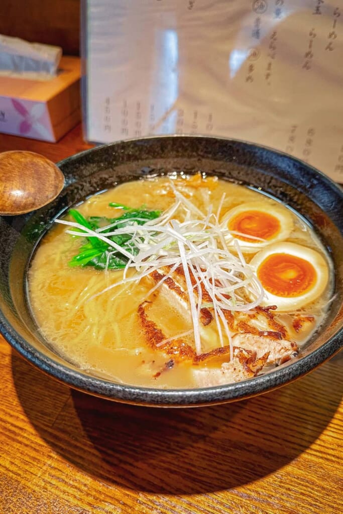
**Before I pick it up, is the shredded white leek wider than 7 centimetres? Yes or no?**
Yes

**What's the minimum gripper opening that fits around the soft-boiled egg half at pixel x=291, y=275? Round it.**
5 centimetres

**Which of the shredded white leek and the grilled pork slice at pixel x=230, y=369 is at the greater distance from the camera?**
The shredded white leek

